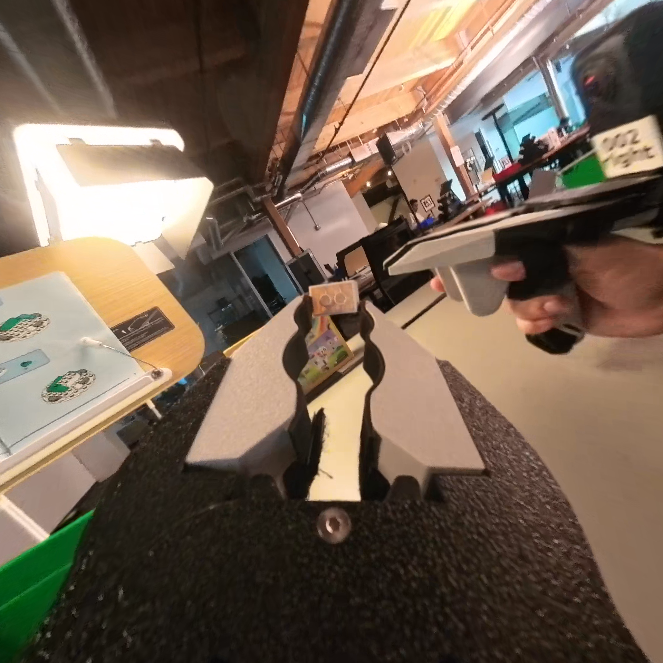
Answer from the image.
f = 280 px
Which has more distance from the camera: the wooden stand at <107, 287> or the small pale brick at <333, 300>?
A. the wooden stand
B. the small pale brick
A
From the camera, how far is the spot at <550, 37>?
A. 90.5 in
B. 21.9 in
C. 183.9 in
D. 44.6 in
C
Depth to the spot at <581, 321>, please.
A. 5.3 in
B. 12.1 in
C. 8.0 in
C
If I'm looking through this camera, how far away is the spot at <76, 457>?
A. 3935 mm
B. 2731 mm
A
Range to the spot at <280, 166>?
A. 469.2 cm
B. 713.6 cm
A
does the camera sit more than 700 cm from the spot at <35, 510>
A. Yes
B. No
B
